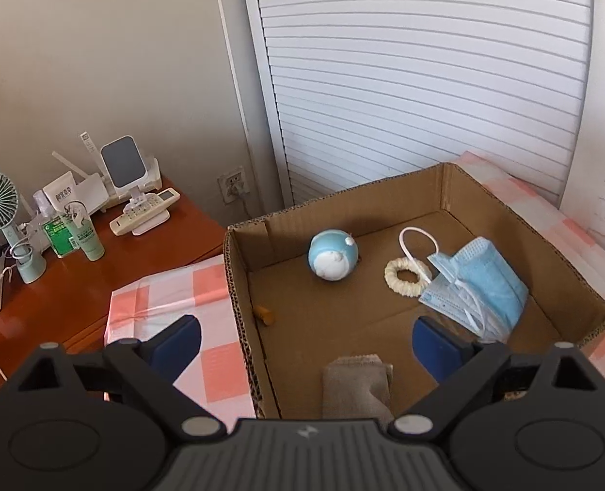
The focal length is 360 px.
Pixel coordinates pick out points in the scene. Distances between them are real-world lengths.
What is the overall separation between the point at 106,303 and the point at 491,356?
496 mm

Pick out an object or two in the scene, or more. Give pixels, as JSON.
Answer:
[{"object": "open cardboard box", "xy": [528, 223]}]

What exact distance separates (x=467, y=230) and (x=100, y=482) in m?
0.390

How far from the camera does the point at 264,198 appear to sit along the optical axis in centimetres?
107.1

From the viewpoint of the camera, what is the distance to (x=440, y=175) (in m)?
0.372

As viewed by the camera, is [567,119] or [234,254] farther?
[567,119]

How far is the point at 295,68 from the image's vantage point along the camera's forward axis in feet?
2.403

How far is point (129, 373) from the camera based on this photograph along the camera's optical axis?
0.074 meters

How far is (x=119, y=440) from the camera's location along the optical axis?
5.1cm

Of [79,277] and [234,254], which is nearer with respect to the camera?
[234,254]

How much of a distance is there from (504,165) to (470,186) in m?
0.199

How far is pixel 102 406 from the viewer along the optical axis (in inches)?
2.30

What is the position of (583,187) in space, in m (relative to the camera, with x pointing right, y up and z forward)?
(0.350, 0.070, 0.347)

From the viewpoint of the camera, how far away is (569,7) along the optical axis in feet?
0.858

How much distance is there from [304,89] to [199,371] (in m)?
0.651

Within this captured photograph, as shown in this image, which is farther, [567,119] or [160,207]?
[160,207]

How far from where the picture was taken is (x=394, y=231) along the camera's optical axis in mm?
383

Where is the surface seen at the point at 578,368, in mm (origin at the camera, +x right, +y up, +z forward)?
(69, -32, 67)
